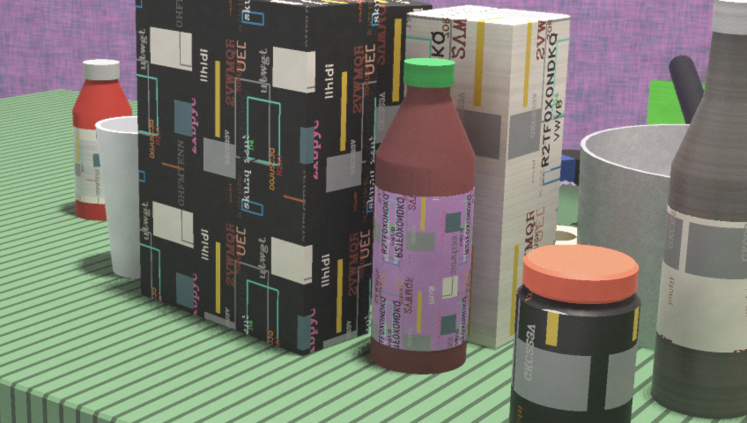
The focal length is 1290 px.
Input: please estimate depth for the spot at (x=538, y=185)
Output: roughly 832 mm
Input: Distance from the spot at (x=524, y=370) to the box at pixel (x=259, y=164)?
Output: roughly 229 mm
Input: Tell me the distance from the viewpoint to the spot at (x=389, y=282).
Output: roughly 773 mm
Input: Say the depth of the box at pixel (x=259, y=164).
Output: roughly 800 mm
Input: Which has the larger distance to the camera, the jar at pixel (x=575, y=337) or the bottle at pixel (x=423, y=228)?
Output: the bottle
